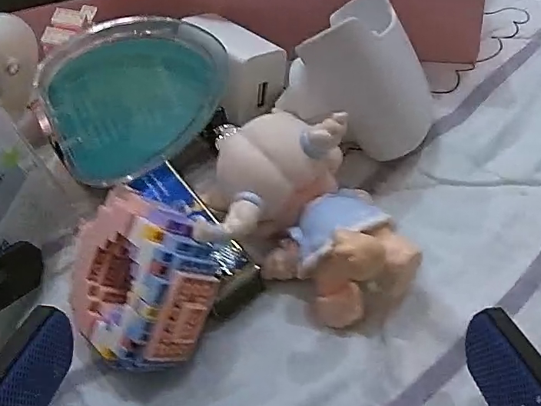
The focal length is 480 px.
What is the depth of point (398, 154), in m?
0.169
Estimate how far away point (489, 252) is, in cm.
14.6
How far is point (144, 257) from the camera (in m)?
0.130
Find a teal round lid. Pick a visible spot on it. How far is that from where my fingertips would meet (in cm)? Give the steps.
Where the fingertips would meet: at (270, 310), depth: about 12.9 cm
Teal round lid: at (127, 94), depth: about 18.0 cm
Ahead = object depth - fingertip depth = 18.0 - 12.9 = 5.1 cm
Right of the fingertips: about -5.6 cm
Down from the fingertips: about -7.0 cm
Total distance = sqrt(ahead^2 + right^2 + down^2) = sqrt(5.1^2 + (-5.6)^2 + (-7.0)^2) = 10.3 cm
